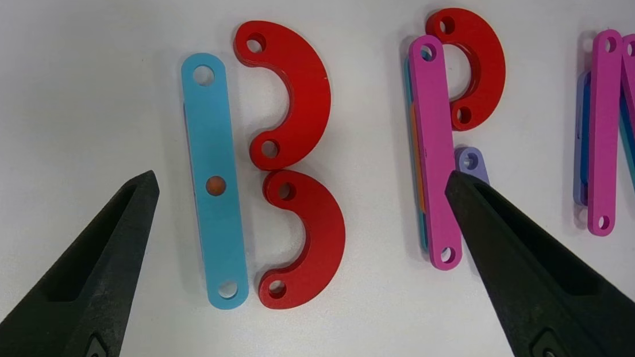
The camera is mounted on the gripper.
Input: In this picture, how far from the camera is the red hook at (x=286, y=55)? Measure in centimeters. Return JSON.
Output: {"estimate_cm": 18.2}
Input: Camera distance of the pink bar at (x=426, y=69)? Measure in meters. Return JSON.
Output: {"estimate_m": 0.199}
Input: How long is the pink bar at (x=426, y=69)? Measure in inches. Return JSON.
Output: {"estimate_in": 5.1}
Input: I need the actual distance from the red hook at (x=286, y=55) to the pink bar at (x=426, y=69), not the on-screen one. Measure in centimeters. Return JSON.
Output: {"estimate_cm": 7.8}
